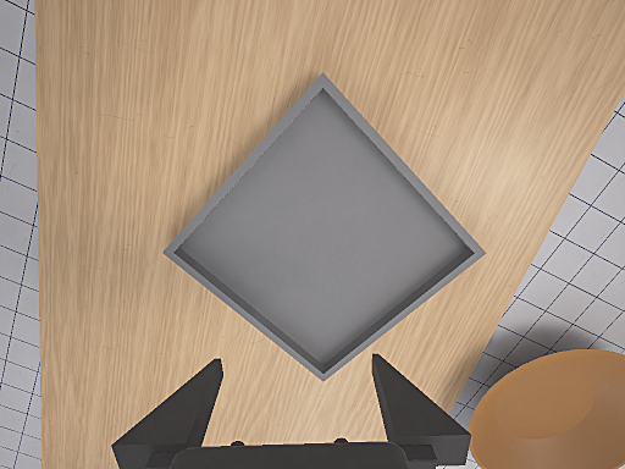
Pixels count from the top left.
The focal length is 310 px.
What's the distance from my viewpoint to the tray located at (324, 236)? Give it in cm. Tell me briefly. -> 21.6 cm.
For this image, determine the depth of the plate located at (554, 414). Give it in cm. Tell me briefly. -> Roughly 26.3 cm.
I want to know how far the point at (554, 439) is from the camera. Give it in cm. Answer in a sentence. -> It's roughly 27.0 cm from the lens.
